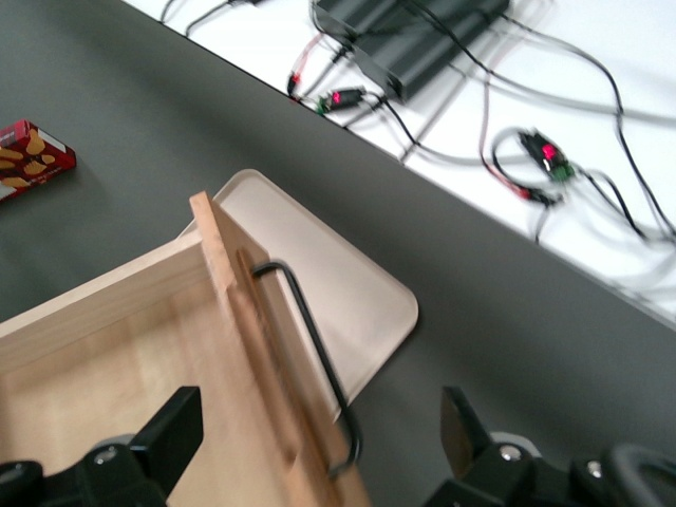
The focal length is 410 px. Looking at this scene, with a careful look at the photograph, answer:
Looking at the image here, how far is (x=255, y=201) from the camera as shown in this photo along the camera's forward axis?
25.94 inches

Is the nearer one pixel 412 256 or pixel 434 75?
pixel 412 256

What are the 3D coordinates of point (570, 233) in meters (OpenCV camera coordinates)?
(0.304, -0.027, 0.540)

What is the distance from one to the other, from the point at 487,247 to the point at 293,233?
0.934 feet

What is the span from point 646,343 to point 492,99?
394mm

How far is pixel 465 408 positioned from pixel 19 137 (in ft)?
2.72

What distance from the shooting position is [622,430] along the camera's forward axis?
1.536 feet

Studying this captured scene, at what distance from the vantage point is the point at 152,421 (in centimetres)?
11.5

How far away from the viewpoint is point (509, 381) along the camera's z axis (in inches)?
19.98

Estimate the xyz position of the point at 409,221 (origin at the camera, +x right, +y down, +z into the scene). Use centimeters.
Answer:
(9.7, -4.8, 59.3)

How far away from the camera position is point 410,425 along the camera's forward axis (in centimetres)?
51.9

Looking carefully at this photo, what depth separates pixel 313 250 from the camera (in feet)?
2.01

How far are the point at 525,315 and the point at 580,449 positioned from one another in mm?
164

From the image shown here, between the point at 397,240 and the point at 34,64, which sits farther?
the point at 34,64

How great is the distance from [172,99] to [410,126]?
0.45m

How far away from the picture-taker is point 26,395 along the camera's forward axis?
34.5cm

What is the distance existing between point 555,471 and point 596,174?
1.861ft

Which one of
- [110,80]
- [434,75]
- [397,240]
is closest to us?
[397,240]

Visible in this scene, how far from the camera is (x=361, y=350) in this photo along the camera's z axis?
0.56 metres

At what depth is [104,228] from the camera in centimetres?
70.1

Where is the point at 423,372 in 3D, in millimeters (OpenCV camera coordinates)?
(105, 155, 533)

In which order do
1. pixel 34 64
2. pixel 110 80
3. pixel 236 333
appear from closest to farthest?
pixel 236 333
pixel 110 80
pixel 34 64

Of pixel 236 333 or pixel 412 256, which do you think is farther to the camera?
pixel 412 256
